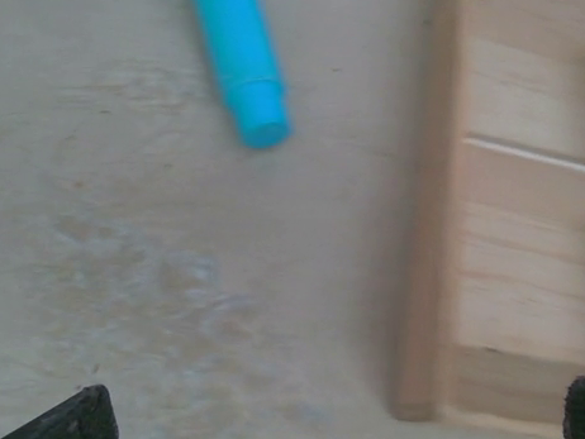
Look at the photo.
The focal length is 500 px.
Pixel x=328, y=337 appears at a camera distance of 21.6 centimetres.
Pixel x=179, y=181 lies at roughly 23.5 centimetres from the camera.
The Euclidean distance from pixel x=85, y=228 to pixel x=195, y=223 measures 4.7 centimetres.
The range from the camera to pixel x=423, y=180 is 24.1 centimetres.
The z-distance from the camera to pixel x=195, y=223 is 22.9 centimetres.
